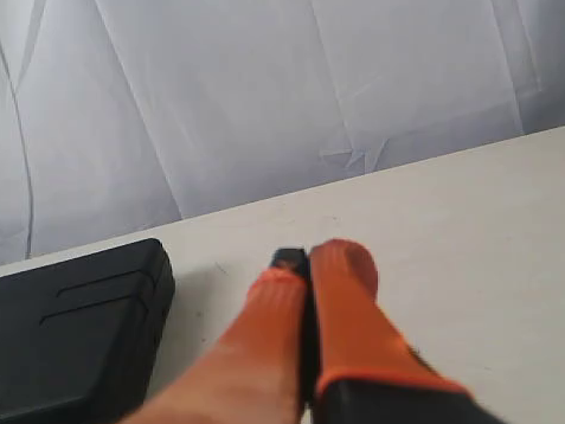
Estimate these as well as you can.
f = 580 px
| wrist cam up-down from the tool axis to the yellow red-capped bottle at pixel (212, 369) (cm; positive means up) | No yellow red-capped bottle in this image. |
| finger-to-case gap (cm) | 40.5 |
